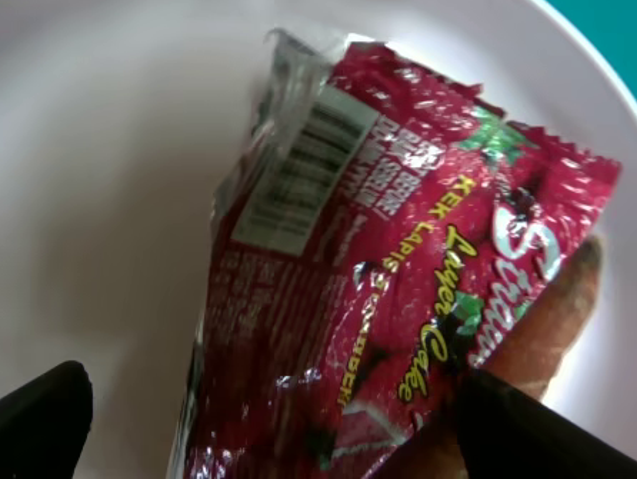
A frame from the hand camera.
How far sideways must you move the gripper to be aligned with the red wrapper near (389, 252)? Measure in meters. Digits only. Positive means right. +0.021
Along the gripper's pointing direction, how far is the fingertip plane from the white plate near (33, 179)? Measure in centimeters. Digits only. 3.0
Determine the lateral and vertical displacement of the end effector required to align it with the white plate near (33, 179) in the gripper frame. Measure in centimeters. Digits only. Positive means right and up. (-5.6, +3.4)
